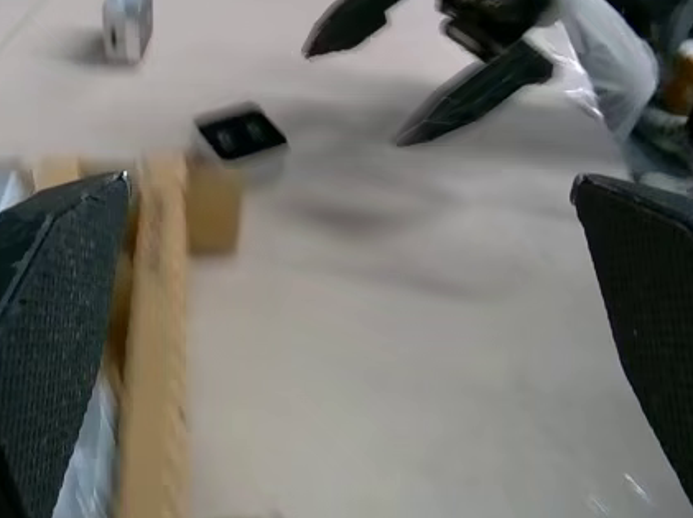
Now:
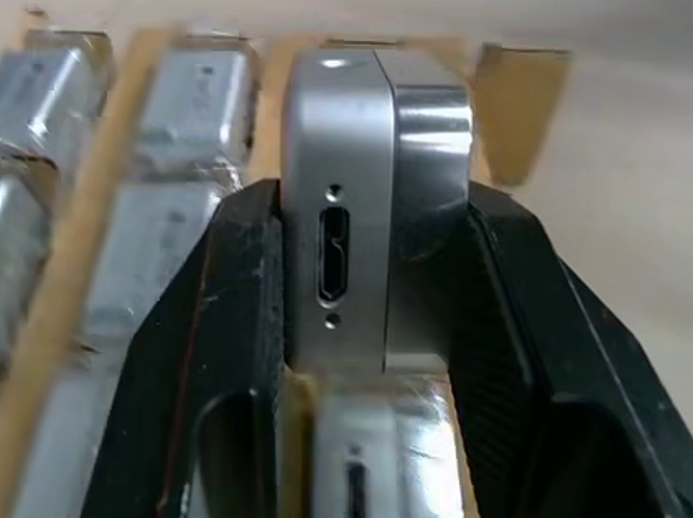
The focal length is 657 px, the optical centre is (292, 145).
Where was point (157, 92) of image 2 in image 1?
out of view
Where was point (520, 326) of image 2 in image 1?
on the gripper
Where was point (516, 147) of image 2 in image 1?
[213, 233]
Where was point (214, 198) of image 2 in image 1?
out of view
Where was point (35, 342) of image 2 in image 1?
out of view
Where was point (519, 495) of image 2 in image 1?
on the gripper
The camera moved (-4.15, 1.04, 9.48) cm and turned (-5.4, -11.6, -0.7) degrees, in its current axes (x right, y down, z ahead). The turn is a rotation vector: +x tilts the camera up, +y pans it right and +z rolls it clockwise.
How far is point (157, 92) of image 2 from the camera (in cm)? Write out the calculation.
Same point in image 1: out of view, so can't triangulate
Depth by eye: about 17.1 cm
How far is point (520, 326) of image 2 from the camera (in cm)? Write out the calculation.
Same point in image 1: it moves with the camera, so can't triangulate
Depth by eye: about 6.4 cm
